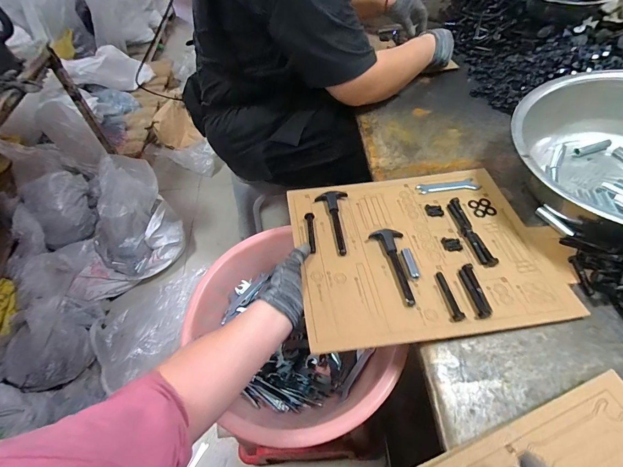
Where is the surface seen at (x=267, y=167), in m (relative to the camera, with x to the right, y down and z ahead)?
(-0.123, -0.184, 0.903)

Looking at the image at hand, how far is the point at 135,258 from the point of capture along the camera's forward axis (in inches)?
51.19

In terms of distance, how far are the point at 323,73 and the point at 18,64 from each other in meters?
0.985

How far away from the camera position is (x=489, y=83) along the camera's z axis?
2.616 ft

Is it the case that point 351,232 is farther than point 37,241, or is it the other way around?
point 37,241

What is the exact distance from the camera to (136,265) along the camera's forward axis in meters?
1.315

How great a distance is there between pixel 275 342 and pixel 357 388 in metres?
0.233

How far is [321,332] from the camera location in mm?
415

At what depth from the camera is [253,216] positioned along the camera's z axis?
1.154m

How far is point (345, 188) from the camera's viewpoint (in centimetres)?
59.9

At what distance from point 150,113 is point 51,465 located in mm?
2092

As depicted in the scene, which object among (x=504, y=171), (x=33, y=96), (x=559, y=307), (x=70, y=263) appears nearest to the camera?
(x=559, y=307)

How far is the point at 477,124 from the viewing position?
2.356ft

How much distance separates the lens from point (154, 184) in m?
1.282

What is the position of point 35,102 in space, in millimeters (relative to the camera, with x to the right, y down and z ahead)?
(-1252, -593, 1475)

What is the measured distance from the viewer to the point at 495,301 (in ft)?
1.488

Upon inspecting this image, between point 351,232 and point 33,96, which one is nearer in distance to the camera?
point 351,232

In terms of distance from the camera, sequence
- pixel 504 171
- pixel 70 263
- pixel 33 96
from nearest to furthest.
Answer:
pixel 504 171, pixel 70 263, pixel 33 96

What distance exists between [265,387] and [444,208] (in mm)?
438

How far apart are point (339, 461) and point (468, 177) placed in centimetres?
80.1

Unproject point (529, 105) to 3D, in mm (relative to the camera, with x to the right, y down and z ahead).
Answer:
(379, -222, 564)

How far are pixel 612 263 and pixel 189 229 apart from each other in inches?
57.50

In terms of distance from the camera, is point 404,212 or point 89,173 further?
point 89,173
